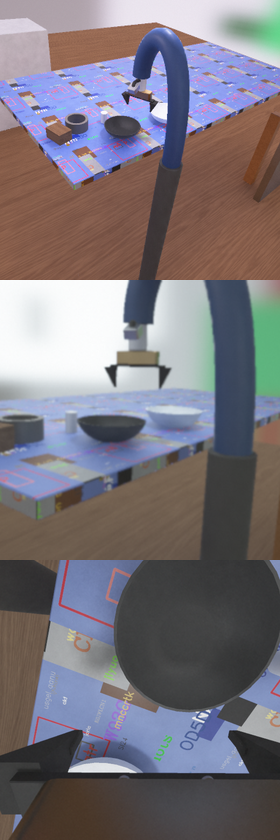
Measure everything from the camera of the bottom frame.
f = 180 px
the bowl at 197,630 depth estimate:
204 mm
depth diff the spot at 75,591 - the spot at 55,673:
-37 mm
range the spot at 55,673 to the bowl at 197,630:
183 mm
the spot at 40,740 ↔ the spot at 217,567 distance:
308 mm
